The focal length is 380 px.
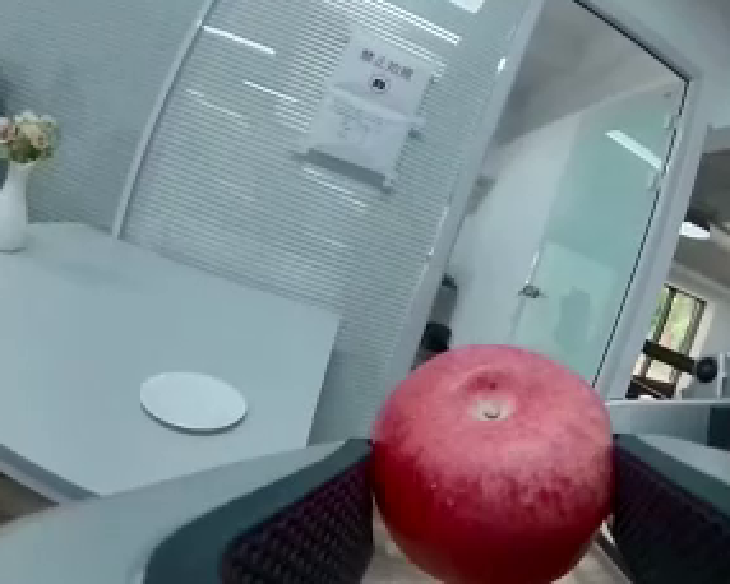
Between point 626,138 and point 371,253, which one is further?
point 626,138

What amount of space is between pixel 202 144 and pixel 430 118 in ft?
2.69

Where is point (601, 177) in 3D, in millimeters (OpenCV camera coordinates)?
(1208, -609, 1691)

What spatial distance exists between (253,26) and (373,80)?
0.49 meters

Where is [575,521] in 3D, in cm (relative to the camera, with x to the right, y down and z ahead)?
(4.2, 5.3, 7.1)

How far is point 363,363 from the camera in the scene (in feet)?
4.92

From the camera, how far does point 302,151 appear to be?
136.1cm

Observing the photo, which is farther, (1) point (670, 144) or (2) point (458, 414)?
(1) point (670, 144)

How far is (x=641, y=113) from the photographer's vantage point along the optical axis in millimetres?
1557

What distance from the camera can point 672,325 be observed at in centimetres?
372.4

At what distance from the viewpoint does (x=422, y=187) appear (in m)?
1.39

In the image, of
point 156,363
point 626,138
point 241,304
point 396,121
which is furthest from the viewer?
point 626,138

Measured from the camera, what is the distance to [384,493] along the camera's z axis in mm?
93

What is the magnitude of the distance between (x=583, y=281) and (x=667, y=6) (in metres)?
1.57

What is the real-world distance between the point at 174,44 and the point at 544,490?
1726mm

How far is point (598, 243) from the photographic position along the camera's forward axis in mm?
1751

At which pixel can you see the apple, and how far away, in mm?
(488, 470), 75 mm

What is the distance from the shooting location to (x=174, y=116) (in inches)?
52.58
